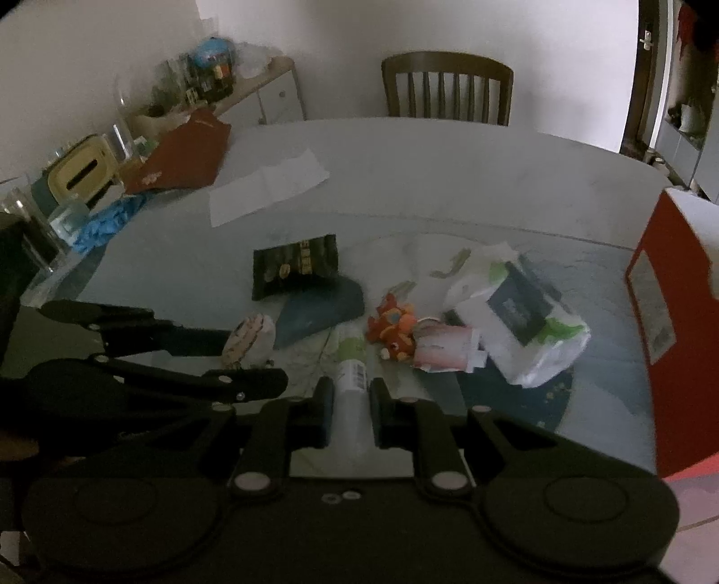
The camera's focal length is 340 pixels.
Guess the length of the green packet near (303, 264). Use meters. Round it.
about 0.08 m
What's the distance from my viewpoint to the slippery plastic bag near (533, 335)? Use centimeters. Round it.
about 20 cm
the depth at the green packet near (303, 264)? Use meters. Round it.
about 0.29 m
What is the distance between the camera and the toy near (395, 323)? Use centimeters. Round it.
about 25 cm
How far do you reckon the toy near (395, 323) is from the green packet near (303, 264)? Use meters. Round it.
about 0.10 m
